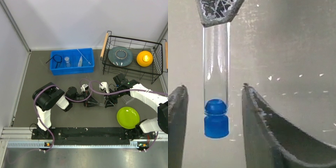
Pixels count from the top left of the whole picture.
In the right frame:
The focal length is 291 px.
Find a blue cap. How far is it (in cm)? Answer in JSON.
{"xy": [216, 120], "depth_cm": 13.5}
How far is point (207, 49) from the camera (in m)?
0.229
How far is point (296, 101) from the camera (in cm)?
21.1
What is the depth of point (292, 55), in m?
0.210
